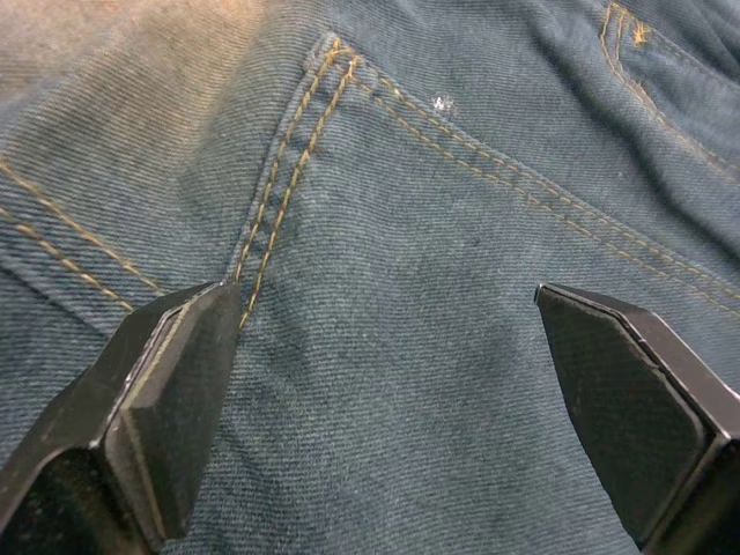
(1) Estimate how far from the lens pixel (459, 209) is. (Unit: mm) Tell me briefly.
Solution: 123 millimetres.
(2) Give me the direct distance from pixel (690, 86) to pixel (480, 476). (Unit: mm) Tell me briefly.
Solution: roughly 156 millimetres
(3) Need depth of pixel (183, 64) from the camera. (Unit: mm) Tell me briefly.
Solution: About 112 millimetres from the camera.
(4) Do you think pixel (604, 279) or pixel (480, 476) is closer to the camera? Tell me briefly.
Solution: That would be pixel (480, 476).
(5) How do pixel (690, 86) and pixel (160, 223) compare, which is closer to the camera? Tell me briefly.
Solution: Closer: pixel (160, 223)
